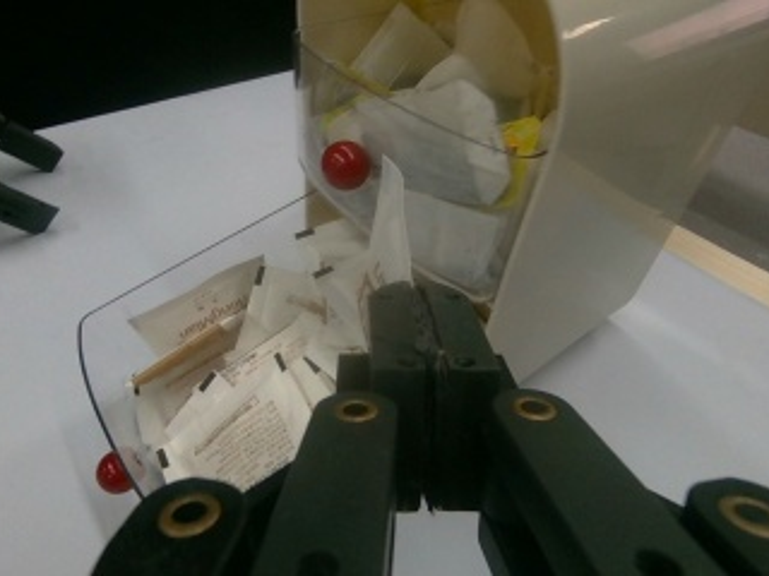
What depth does the camera see the red knob at? Approximately 178 millimeters.
Check whether the red knob measures more than 30 millimeters from side to side. No.
